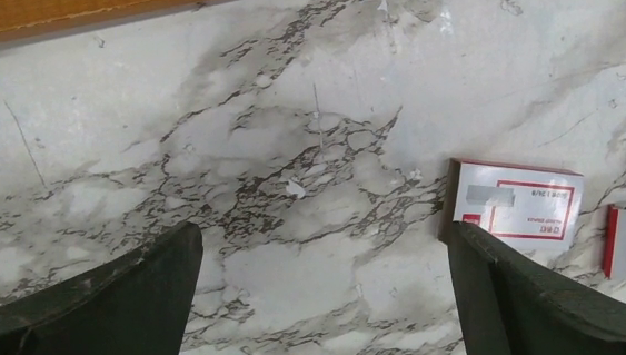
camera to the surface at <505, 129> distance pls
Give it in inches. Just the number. 8.8
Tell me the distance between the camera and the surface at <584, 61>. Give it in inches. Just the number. 8.8
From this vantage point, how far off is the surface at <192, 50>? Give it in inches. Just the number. 7.4
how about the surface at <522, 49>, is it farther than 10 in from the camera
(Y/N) N
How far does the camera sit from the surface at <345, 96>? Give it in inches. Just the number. 8.0
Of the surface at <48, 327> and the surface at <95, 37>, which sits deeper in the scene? surface at <95, 37>
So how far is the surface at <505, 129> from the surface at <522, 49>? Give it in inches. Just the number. 1.5
